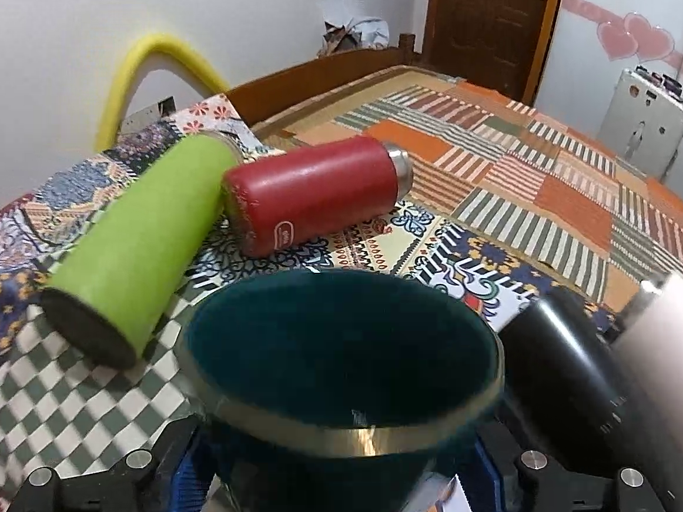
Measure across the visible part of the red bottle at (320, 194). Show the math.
Real size: about 6.0 cm
Opposite edges: (305, 146), (333, 233)
Size in the image = sqrt((333 - 305)^2 + (233 - 146)^2) = 91 px
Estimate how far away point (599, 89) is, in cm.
123.7
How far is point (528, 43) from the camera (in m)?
1.69
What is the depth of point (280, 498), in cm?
6.7
